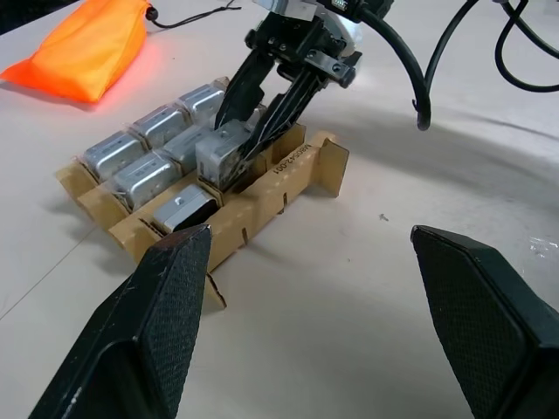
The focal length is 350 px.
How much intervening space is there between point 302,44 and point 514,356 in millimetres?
194

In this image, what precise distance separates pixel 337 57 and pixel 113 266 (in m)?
0.215

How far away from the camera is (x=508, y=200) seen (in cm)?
29.0

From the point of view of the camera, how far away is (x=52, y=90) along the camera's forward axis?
0.387m

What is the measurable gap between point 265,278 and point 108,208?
12.1 centimetres

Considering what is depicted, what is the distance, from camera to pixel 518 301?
6.2 centimetres

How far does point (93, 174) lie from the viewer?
10.16 inches

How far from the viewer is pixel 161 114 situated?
286 mm

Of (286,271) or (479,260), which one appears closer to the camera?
(479,260)

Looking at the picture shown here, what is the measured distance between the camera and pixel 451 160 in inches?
12.64

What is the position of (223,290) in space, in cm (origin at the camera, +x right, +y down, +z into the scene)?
(-3.9, 5.4, 24.0)

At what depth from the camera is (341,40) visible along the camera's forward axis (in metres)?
0.211

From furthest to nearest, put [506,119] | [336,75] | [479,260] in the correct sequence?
[506,119] > [336,75] > [479,260]

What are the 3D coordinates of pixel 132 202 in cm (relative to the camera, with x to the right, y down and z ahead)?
(-10.1, -0.7, 23.7)

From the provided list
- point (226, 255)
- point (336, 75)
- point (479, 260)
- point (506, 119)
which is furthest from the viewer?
point (506, 119)

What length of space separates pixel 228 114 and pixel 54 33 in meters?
0.294

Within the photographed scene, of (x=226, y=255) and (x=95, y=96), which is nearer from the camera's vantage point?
(x=226, y=255)

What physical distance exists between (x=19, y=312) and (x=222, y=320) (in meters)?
0.137

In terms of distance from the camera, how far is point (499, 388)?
0.208ft

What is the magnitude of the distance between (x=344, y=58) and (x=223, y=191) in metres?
0.121

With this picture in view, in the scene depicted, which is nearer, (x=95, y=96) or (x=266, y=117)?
(x=266, y=117)

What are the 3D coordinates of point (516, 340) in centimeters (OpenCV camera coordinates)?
(4.0, 2.2, 5.8)

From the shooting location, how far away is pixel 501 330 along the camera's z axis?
0.062 metres
